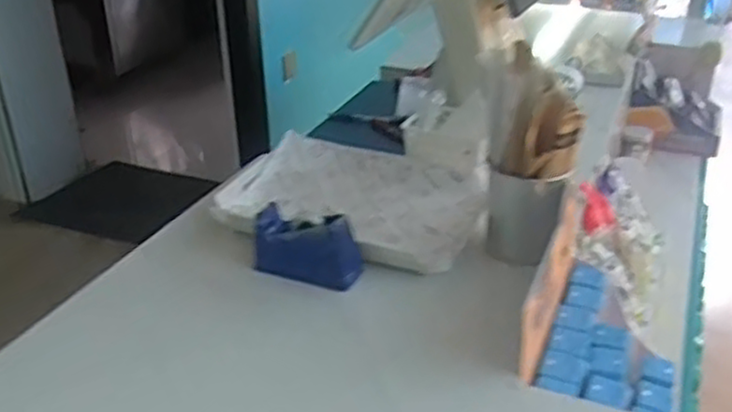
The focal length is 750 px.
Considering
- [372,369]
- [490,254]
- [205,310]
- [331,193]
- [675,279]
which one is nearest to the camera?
[372,369]

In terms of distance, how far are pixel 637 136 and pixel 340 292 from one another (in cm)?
114.1

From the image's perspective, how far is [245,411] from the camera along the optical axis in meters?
0.827

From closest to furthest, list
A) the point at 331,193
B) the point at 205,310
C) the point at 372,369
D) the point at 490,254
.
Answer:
the point at 372,369, the point at 205,310, the point at 490,254, the point at 331,193

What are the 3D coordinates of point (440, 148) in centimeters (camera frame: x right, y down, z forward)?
(12.2, -9.4, 122.8)

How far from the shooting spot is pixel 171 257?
3.369ft

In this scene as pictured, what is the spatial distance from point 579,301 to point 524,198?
160mm

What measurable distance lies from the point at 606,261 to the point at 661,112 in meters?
0.818

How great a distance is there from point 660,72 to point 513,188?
123.8 centimetres

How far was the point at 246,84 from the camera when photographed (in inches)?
92.00

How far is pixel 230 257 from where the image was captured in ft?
3.413

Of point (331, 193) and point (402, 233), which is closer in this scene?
point (402, 233)

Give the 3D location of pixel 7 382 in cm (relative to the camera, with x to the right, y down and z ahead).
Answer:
(-40.5, 19.9, 84.9)

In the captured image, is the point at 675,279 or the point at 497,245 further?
the point at 675,279

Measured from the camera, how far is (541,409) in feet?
2.566

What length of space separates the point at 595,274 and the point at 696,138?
3.076 ft

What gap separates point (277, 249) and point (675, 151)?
1233 mm

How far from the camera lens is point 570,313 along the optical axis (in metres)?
0.999

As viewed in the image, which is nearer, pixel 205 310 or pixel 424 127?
pixel 205 310

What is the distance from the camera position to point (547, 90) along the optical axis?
36.39 inches

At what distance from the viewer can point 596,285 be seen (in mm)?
1065

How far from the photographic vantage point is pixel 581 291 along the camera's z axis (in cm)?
104.4

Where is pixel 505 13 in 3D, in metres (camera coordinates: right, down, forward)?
(0.228, -0.316, 1.234)
